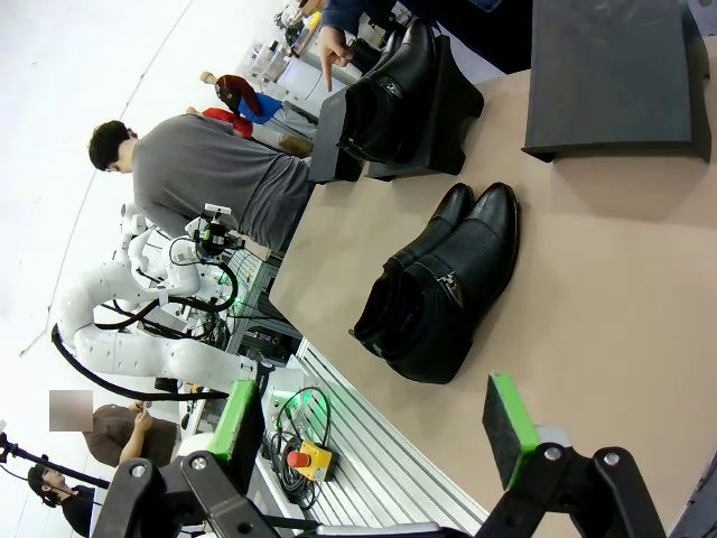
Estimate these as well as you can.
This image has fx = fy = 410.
Depth estimate for the surface at (338, 186), please. A rough figure will do. Say it as you would aloud.
one hundred eleven centimetres

Depth estimate for the surface at (353, 279), please. A rough figure will do. Say it as you would aloud.
eighty-two centimetres

Depth estimate for the surface at (338, 321), please. A rough figure will do. Say it as you would aloud.
eighty centimetres

Depth estimate for the surface at (197, 166), please. A rough figure will do. Say it as you would aloud.
one hundred thirty-eight centimetres

